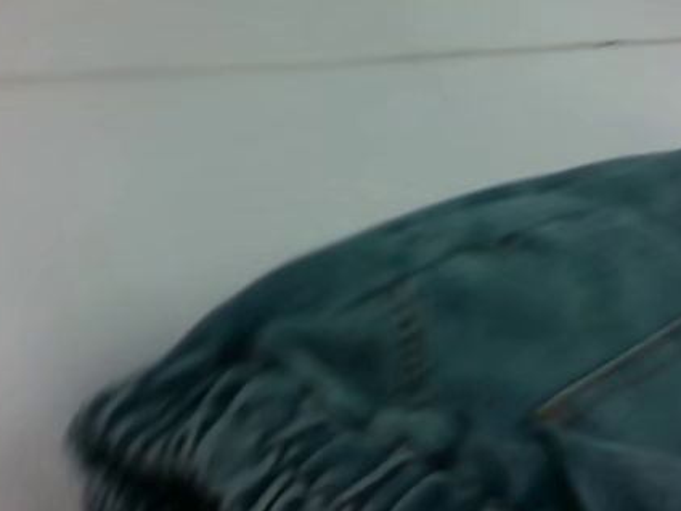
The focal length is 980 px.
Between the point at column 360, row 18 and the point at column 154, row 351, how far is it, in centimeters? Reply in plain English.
The point at column 154, row 351 and the point at column 360, row 18 sit about 25.5 cm from each other.
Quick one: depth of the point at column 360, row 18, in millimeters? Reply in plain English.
Along the camera's viewing axis, the point at column 360, row 18 is 480 mm out.
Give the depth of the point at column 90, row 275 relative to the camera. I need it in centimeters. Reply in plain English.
The point at column 90, row 275 appears at a camera distance of 29.3 cm.
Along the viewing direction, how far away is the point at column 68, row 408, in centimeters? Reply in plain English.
The point at column 68, row 408 appears at a camera distance of 25.4 cm.
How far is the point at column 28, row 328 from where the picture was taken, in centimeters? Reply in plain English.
From the viewpoint of this photo, the point at column 28, row 328 is 27.0 cm away.
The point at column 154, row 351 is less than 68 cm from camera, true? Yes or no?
Yes.
